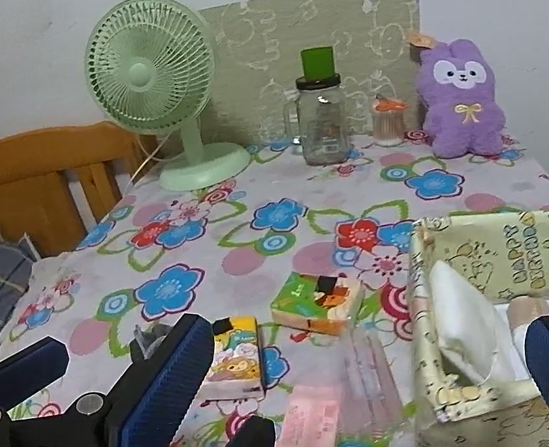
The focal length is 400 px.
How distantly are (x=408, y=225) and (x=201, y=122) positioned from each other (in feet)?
1.713

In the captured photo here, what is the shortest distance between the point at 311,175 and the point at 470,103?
0.284 m

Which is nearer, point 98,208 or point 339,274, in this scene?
point 339,274

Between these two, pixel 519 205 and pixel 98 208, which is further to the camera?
pixel 98 208

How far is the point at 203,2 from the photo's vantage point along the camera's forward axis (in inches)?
27.06

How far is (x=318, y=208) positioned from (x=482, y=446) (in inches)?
15.52

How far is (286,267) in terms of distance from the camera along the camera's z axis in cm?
44.2

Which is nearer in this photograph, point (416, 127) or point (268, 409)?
point (268, 409)

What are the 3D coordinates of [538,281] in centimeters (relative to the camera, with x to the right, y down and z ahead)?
(21.4, 5.1, 27.8)

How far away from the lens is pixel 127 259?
52.3 cm

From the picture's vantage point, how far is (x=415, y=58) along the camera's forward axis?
669mm

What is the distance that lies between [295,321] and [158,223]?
0.330 metres

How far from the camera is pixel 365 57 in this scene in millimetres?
688

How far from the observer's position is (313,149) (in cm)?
64.7

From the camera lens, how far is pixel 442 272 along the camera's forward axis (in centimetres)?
24.5

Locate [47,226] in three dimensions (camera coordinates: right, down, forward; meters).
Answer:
(-0.652, 0.014, 1.014)

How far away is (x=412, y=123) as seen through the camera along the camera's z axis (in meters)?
0.732

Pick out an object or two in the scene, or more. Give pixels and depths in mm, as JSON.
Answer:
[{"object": "purple plush bunny", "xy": [463, 100], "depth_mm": 570}, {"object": "folded white cloth", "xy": [463, 325], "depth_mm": 210}]
